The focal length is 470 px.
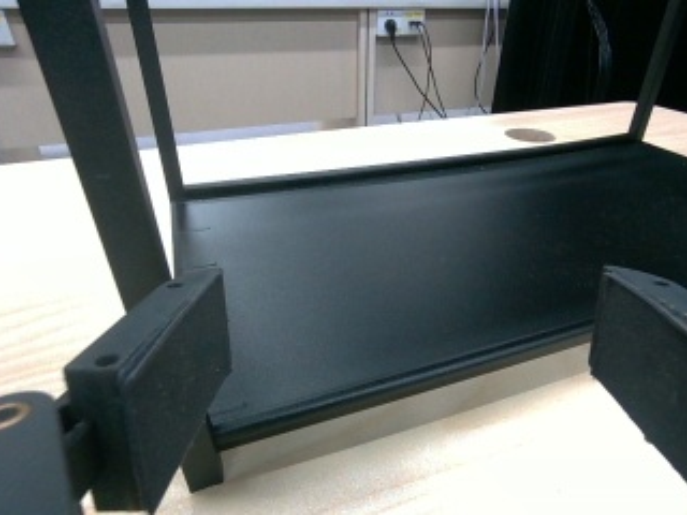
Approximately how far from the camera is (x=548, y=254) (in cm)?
20.0

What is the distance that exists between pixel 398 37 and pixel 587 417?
1.438 m

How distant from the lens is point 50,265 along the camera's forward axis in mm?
222

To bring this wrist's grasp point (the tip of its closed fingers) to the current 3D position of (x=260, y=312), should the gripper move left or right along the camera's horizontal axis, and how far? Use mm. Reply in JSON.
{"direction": "left", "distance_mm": 46}

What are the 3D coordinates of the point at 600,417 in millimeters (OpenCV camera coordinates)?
(80, 50, 140)

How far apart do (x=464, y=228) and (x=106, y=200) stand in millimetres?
172

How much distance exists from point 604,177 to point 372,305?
7.56 inches

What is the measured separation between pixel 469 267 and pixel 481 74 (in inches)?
60.93

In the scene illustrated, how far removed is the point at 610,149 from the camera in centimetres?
31.7

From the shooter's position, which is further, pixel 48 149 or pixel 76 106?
pixel 48 149

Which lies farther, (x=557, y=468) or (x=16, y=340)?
(x=16, y=340)

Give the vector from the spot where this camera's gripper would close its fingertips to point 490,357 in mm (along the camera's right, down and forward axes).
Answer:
(28, 23, 28)

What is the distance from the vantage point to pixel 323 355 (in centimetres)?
15.1

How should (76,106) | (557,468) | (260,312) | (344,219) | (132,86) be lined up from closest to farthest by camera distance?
1. (76,106)
2. (557,468)
3. (260,312)
4. (344,219)
5. (132,86)

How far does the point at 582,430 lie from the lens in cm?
13.6

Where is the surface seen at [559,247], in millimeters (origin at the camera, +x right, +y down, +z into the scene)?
(98, -4, 204)

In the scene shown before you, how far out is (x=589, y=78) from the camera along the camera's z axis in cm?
118.9

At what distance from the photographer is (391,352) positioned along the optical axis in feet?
0.493

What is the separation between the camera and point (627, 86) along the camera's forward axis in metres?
1.132

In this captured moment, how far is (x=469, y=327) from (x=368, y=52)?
136.9cm

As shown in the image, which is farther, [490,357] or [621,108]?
[621,108]

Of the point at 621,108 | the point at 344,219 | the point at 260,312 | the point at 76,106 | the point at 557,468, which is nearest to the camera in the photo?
the point at 76,106

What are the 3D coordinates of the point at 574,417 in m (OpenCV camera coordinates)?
(0.072, 0.050, 0.140)

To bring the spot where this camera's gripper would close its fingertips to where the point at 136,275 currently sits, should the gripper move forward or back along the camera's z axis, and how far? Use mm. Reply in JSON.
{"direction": "back", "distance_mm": 30}

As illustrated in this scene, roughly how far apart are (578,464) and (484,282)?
75 mm

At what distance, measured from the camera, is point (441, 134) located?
0.390 metres

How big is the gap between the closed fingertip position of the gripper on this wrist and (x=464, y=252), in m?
0.098
